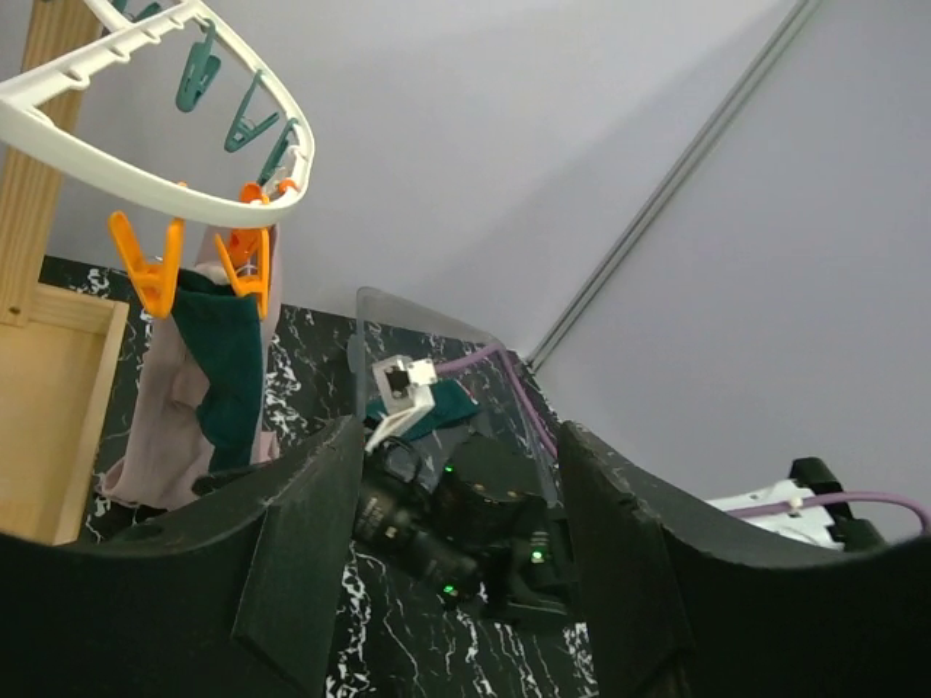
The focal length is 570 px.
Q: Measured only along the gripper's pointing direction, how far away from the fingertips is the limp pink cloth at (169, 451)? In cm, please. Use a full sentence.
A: Along where the gripper points, the separation between its tips and the limp pink cloth at (169, 451) is 16.2 centimetres.
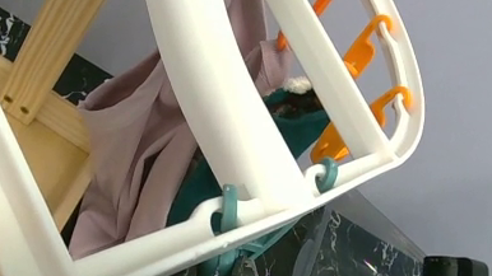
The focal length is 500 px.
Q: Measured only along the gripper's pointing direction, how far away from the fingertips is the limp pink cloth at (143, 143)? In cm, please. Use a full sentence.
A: Along where the gripper points, the separation between its tips and the limp pink cloth at (143, 143) is 27.9 centimetres.
